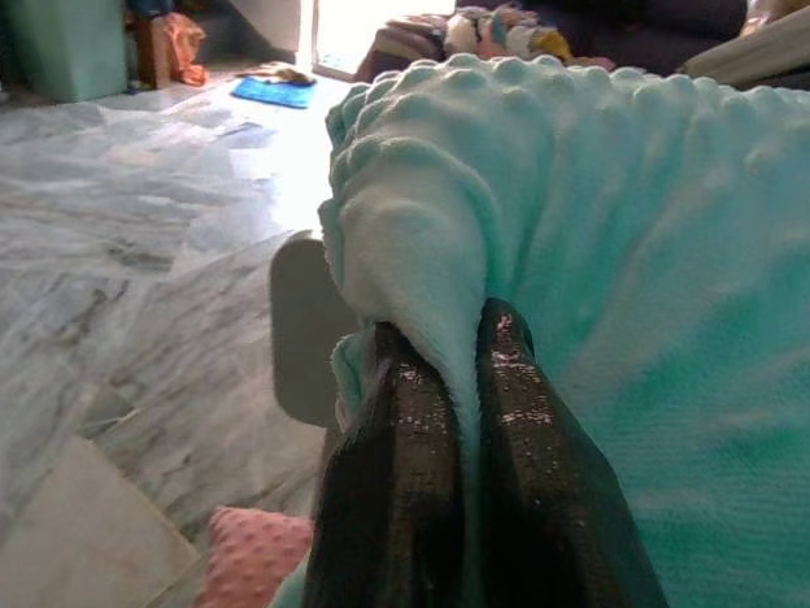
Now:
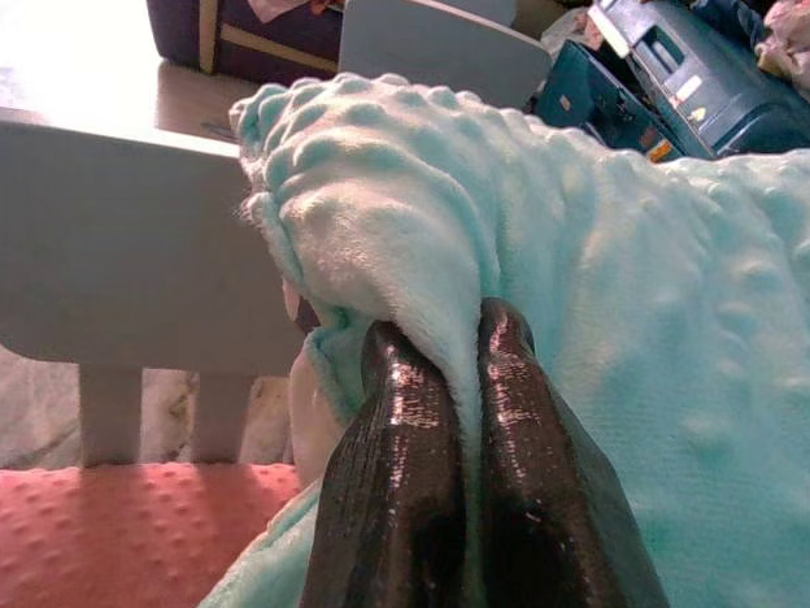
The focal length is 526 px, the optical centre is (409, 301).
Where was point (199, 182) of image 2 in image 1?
hidden
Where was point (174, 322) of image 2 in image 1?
hidden
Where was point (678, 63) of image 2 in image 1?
out of view
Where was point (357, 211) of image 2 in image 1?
moved
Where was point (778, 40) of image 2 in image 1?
out of view
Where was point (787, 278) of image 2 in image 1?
out of view
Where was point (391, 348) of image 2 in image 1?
on the gripper
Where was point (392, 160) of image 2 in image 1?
moved
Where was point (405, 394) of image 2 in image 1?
on the gripper
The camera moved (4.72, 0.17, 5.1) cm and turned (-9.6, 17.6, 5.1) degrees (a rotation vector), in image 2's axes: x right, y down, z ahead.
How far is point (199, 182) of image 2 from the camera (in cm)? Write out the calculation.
In image 1: hidden, so can't triangulate
Estimated depth ≈ 37.5 cm
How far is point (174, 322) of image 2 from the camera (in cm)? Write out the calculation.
In image 1: hidden, so can't triangulate
Estimated depth ≈ 43.8 cm
